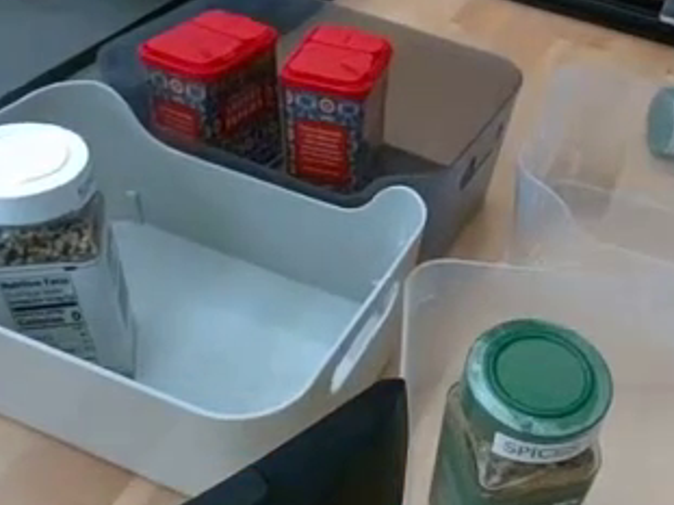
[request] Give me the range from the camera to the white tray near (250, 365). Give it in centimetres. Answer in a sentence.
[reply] That's 33.8 cm.
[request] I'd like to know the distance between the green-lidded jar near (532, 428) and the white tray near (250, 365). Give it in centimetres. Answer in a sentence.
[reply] The distance is about 17.9 cm.
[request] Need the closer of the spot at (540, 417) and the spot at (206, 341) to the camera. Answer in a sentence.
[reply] The spot at (540, 417) is the nearer one.
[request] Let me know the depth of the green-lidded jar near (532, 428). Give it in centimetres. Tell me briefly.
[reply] 18.5 cm from the camera.
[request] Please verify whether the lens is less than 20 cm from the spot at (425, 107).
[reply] No
